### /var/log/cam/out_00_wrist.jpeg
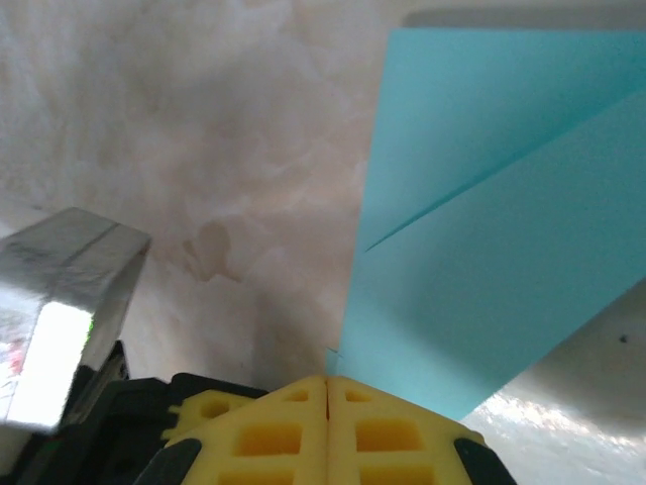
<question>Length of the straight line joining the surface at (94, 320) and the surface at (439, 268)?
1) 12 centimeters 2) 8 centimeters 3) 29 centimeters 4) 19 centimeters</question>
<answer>2)</answer>
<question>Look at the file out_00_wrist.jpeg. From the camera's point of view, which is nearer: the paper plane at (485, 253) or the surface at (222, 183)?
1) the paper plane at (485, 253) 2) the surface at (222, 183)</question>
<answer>1)</answer>
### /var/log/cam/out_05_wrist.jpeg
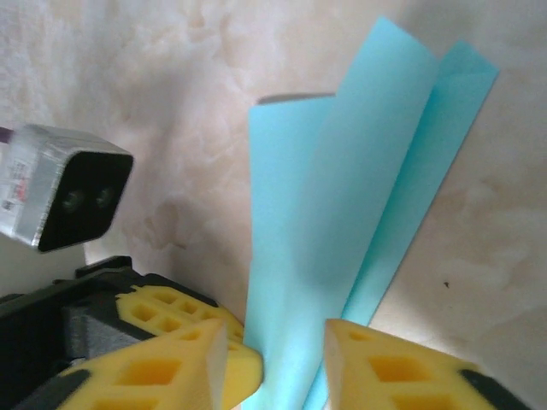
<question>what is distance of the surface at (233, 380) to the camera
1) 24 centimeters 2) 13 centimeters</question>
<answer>2)</answer>
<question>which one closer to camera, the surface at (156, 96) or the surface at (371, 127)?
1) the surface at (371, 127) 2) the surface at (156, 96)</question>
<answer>1)</answer>
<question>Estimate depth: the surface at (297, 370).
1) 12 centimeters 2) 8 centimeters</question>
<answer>1)</answer>
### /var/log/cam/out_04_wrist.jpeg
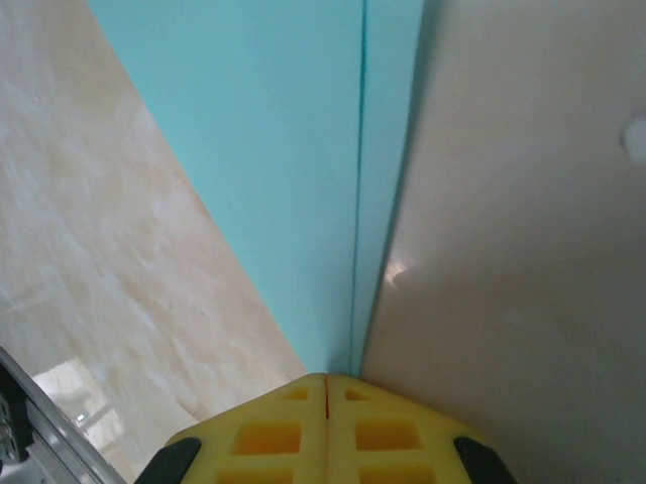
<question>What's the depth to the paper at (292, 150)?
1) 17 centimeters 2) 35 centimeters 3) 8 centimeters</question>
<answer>3)</answer>
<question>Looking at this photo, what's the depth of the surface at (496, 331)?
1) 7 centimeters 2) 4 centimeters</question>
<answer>1)</answer>
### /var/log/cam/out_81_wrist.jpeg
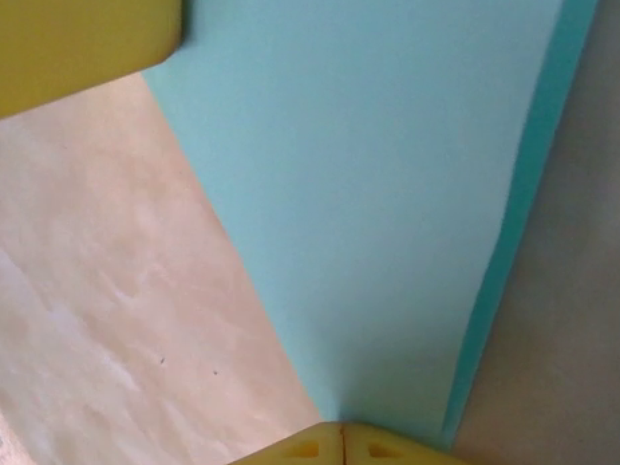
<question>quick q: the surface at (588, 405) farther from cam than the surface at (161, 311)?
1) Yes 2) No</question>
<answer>2)</answer>
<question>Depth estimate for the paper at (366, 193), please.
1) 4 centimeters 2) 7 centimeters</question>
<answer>2)</answer>
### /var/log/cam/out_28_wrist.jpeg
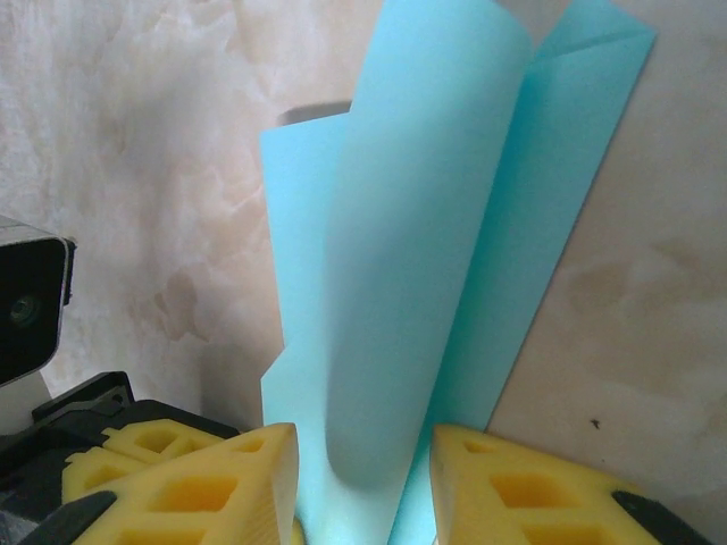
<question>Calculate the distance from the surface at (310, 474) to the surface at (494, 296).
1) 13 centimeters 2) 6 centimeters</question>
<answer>2)</answer>
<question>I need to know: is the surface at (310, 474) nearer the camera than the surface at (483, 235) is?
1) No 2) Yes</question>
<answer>1)</answer>
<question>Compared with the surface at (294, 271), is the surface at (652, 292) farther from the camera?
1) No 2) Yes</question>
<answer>1)</answer>
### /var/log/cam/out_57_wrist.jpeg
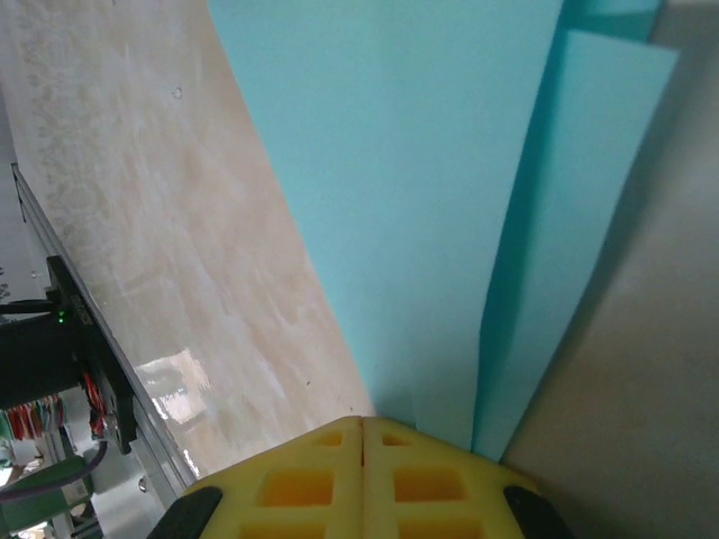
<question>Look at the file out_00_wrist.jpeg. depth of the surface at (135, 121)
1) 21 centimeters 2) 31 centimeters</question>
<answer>1)</answer>
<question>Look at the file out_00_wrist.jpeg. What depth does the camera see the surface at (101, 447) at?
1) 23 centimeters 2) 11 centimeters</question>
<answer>2)</answer>
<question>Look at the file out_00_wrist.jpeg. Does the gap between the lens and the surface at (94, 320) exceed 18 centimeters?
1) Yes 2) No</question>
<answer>2)</answer>
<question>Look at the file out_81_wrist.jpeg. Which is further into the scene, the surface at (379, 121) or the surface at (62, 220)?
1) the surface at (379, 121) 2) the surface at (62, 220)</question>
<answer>2)</answer>
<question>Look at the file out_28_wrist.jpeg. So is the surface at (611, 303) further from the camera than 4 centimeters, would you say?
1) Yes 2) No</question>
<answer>1)</answer>
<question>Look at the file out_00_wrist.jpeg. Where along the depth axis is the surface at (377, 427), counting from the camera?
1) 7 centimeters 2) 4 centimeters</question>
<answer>1)</answer>
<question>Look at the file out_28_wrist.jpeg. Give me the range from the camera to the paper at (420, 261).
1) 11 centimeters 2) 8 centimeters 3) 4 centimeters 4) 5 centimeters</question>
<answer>2)</answer>
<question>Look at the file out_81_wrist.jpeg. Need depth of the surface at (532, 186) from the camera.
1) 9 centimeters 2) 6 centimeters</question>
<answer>2)</answer>
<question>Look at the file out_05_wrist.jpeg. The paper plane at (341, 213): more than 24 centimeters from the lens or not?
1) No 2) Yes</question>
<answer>1)</answer>
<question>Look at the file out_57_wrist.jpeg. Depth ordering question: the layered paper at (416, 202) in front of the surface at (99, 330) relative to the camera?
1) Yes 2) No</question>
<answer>1)</answer>
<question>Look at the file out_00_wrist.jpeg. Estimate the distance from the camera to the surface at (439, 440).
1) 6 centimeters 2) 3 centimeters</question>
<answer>1)</answer>
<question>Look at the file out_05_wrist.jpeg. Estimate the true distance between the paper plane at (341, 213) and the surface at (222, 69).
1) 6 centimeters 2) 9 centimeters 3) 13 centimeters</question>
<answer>2)</answer>
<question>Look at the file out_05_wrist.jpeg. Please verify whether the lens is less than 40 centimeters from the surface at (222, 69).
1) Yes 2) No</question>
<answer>1)</answer>
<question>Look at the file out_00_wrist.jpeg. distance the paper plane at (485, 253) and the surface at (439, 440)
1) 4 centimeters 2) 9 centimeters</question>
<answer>1)</answer>
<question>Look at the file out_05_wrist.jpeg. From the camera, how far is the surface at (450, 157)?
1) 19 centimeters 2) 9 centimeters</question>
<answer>2)</answer>
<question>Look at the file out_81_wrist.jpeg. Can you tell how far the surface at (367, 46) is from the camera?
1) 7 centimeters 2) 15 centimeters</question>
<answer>1)</answer>
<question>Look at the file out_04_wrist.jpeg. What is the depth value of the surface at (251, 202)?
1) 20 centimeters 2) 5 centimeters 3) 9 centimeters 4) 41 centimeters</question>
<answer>3)</answer>
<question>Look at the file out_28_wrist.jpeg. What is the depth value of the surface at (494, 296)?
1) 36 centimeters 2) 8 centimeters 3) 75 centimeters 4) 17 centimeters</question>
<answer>2)</answer>
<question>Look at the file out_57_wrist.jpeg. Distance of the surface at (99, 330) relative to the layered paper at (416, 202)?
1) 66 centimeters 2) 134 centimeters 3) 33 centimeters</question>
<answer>3)</answer>
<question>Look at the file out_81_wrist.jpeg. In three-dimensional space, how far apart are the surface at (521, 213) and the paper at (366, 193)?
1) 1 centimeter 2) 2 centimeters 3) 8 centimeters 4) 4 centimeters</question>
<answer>2)</answer>
